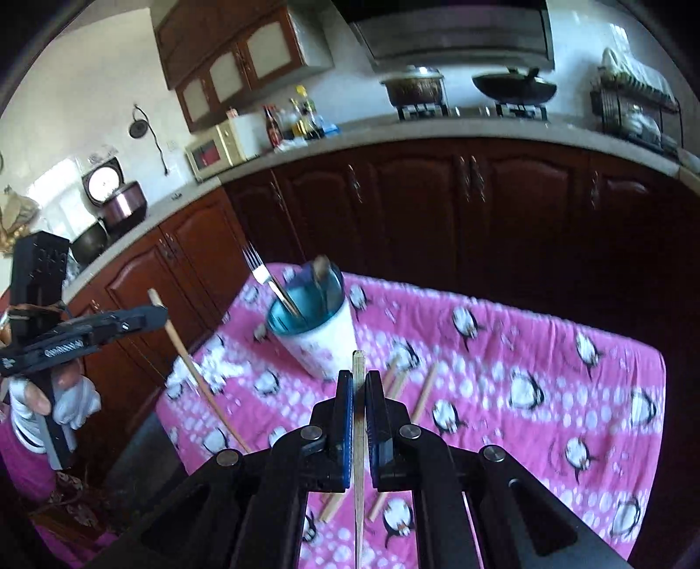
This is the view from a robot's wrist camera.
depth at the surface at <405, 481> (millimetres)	65
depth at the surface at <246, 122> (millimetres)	1194
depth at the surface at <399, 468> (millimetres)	68
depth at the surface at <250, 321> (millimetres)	553
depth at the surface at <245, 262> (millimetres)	1453
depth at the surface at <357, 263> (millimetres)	1200
